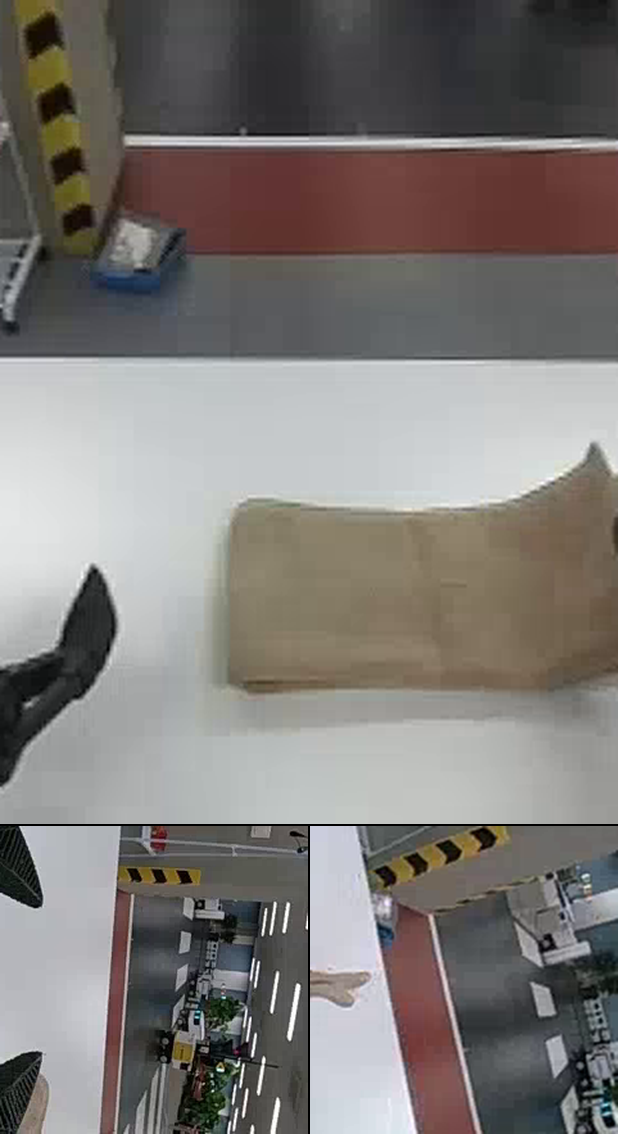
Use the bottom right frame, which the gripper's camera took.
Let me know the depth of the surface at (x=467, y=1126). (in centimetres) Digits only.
309.9
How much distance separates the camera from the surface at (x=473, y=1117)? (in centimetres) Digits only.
314.4
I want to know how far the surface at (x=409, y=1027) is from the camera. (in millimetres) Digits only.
2710
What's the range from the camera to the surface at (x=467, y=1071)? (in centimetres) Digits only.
318.1
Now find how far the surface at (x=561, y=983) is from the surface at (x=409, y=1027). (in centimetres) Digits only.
791.7
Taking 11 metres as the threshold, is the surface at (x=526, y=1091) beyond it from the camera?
no
